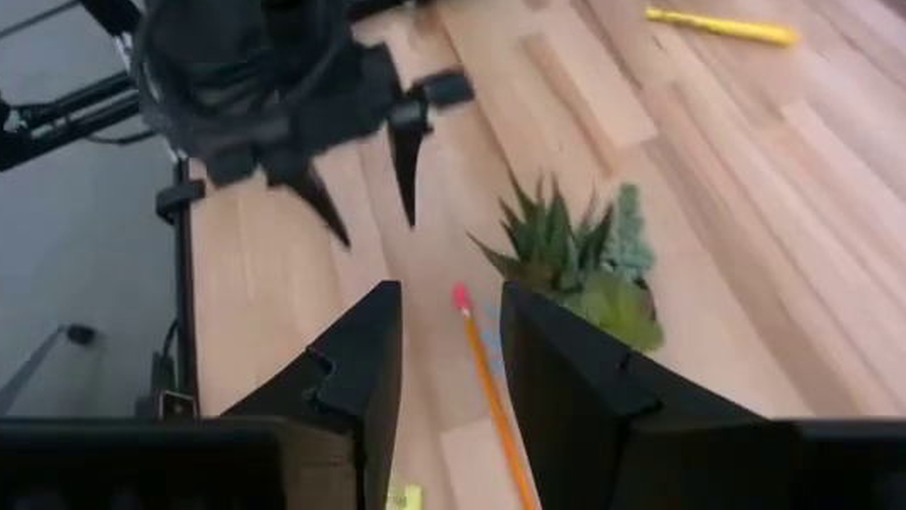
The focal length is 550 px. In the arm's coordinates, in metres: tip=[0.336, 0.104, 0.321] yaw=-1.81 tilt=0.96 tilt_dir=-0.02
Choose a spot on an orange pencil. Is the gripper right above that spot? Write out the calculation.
Orange pencil: at (461, 295)
Going straight down, the gripper lands at: (563, 483)
Error right in the picture ≈ -0.062 m
Error up in the picture ≈ 0.146 m
Picture right, in the arm's axes = (cos(yaw), sin(yaw)) = (cos(-1.81), sin(-1.81)) = (-0.237, -0.972)
Picture up, in the arm's axes = (-sin(yaw), cos(yaw)) = (0.972, -0.237)
Move = error right · picture right + error up · picture up = -0.062 · (-0.237, -0.972) + 0.146 · (0.972, -0.237) = (0.157, 0.026) m
New position = tip + move = (0.336, 0.104) + (0.157, 0.026) = (0.493, 0.130) m
Length of the move = √(0.157² + 0.026²) = 0.159 m
Lined up (within 0.02 m)? 0.159 ≥ 0.02, so no
